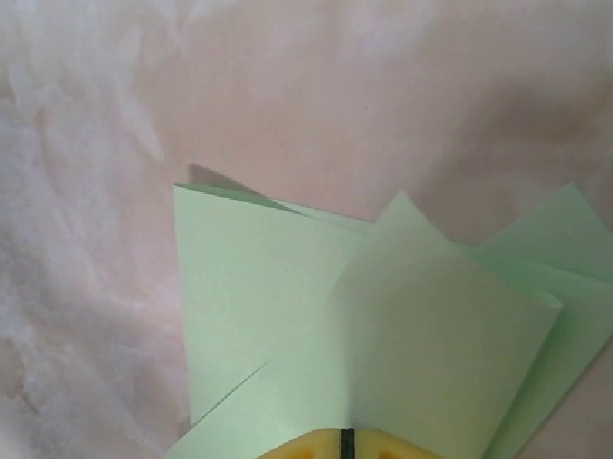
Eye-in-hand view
Depth estimate for the marbled table at (461,44), please.
roughly 67 millimetres
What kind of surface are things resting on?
A pinkish, marbled surface.
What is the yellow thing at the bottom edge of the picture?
Probably the gripper's tips.
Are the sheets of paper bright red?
No, they're pale green.
Which object, the spot at (523,368) or the spot at (257,86), has more distance to the camera?
the spot at (257,86)
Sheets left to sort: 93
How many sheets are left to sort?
There are 93 sheets left to sort.
What is the distance between the marbled table at (461,44) and the spot at (10,258), measured point to point?
roughly 170 millimetres
